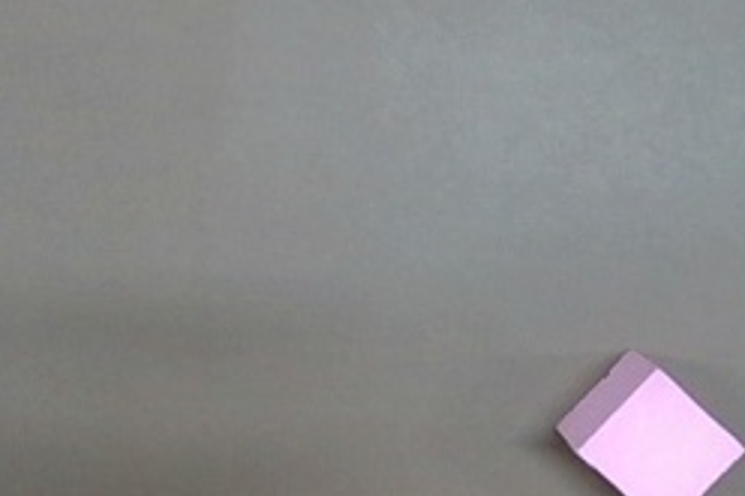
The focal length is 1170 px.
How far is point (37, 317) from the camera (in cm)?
62.1
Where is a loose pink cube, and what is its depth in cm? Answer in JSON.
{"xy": [650, 437], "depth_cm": 57.4}
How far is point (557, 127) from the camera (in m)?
0.616
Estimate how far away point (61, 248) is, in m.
0.617
